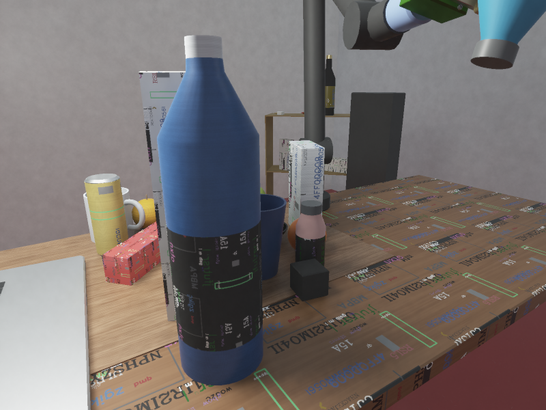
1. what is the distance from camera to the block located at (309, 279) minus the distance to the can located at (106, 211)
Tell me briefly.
Around -10.9 centimeters, I think.
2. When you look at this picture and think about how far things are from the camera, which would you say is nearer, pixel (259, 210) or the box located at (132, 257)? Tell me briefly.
Pixel (259, 210), it seems.
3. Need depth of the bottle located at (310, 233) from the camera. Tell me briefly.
About 50.0 centimeters.
